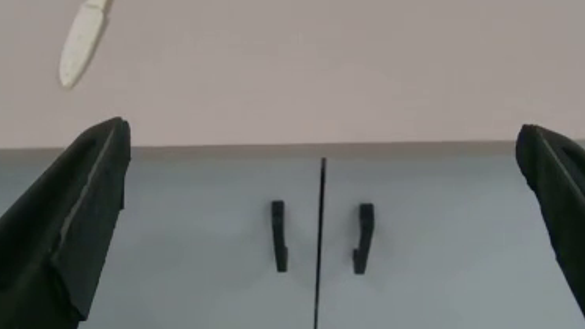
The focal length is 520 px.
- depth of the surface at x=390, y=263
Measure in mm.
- The camera is 591 millimetres from the surface at x=390, y=263.
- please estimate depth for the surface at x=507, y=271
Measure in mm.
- Close to 599 millimetres.
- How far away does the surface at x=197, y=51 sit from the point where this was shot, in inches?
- It's about 19.3 inches away.
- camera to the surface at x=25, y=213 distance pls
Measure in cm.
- 8.8 centimetres from the camera.
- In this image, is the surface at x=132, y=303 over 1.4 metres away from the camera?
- No.
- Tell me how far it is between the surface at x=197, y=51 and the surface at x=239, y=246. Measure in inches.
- approx 8.5 inches
